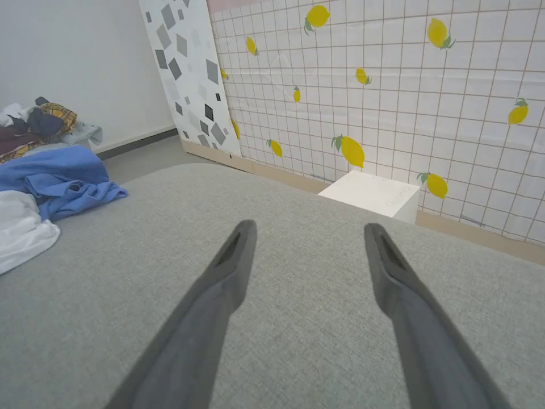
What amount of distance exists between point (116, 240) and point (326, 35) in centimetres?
72.1

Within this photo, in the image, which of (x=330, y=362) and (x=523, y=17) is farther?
(x=523, y=17)

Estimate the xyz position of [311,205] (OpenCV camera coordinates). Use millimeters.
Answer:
(47, 2, 327)

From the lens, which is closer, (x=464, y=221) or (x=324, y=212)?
(x=324, y=212)

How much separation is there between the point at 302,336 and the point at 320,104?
0.794m

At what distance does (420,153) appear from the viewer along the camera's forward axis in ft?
2.285

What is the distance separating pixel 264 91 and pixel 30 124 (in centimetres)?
93.5

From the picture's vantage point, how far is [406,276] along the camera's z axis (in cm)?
7.8

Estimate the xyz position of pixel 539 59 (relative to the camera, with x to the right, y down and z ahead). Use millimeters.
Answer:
(488, -266, 452)

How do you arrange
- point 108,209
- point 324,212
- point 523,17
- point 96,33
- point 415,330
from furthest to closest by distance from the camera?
point 96,33, point 523,17, point 108,209, point 324,212, point 415,330

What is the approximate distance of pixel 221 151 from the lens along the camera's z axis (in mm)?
1408

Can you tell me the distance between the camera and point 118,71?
5.605 feet

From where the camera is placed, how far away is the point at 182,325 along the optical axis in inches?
2.73

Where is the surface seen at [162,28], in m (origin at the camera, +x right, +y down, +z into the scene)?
(-0.481, -0.776, 1.266)

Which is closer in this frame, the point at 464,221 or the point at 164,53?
the point at 464,221

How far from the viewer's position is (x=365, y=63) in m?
0.695

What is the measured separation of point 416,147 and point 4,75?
6.157 ft

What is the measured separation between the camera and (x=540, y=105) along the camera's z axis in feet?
1.571

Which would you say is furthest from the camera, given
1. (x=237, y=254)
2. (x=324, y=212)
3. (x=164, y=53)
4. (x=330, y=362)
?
(x=164, y=53)

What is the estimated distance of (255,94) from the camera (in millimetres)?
1046

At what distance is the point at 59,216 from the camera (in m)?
0.380

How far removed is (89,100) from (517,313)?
2.030m

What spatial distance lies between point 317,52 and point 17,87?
1553mm
